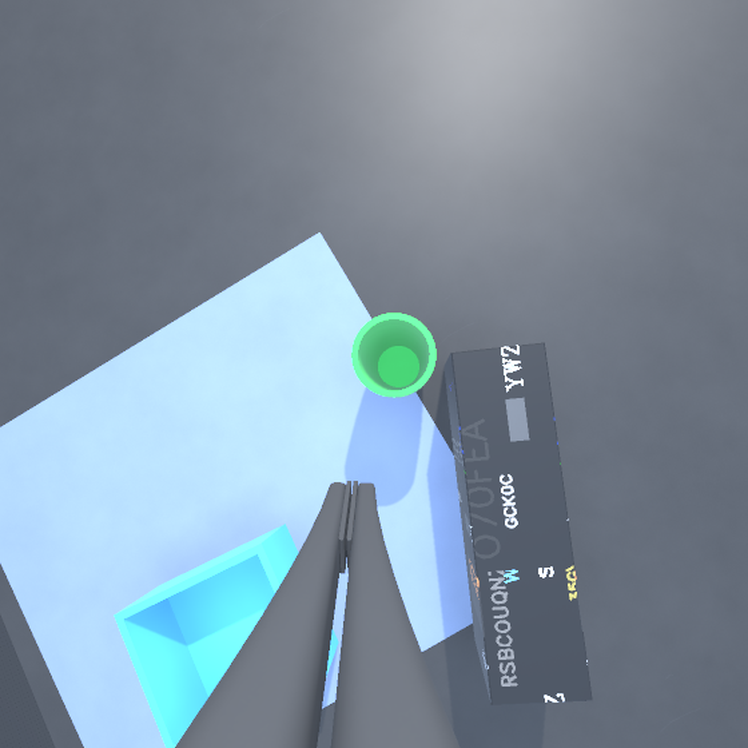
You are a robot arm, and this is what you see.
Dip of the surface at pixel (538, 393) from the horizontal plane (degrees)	0
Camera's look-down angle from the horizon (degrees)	83
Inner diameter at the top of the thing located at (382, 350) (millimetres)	42
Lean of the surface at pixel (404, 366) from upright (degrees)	90
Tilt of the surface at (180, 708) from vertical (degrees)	0
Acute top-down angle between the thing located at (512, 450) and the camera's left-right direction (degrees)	84
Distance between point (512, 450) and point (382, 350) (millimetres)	121
